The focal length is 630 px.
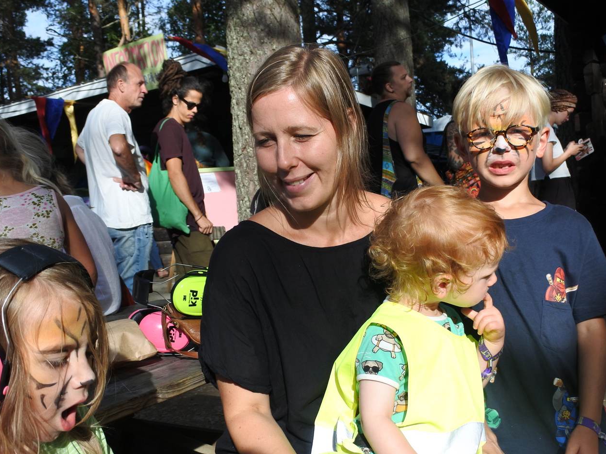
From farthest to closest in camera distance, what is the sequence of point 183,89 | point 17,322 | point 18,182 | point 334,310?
point 183,89
point 18,182
point 334,310
point 17,322

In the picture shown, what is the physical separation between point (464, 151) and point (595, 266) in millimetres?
553

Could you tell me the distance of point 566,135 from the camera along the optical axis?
765 centimetres

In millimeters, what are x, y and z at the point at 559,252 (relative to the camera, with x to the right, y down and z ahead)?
(728, 73, 1735)

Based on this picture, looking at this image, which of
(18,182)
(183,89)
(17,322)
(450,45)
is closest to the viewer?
(17,322)

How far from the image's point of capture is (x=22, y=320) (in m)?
1.30

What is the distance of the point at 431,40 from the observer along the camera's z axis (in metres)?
22.7

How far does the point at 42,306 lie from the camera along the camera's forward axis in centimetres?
132

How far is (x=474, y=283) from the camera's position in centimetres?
150

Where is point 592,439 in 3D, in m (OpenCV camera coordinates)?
(0.76, 0.56, 1.58)

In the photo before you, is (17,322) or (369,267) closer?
(17,322)

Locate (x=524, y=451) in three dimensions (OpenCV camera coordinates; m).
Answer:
(0.60, 0.61, 1.64)

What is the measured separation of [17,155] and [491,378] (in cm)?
242

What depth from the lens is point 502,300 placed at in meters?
1.76

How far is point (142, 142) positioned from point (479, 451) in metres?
12.5

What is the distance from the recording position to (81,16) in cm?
3262

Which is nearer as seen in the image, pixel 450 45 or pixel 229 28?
pixel 229 28

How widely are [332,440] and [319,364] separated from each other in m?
0.24

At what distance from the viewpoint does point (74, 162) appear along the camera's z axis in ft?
42.9

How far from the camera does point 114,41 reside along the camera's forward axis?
32638 mm

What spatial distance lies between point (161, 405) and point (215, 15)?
2872cm

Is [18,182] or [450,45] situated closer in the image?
[18,182]

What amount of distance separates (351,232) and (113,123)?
10.9 ft
